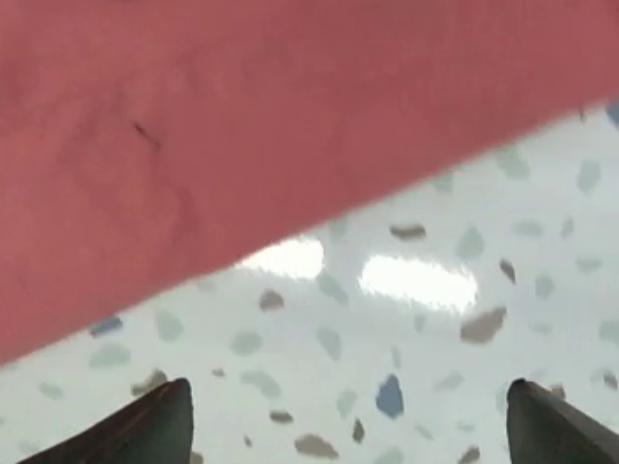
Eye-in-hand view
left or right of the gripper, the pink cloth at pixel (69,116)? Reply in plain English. Pretty sure it's left.
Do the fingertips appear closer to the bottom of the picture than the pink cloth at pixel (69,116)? Yes.
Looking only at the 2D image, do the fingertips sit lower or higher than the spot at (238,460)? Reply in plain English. In the 2D image, the fingertips appear higher than the spot at (238,460).
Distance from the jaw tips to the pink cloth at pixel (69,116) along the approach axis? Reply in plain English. 14.3 cm or so.
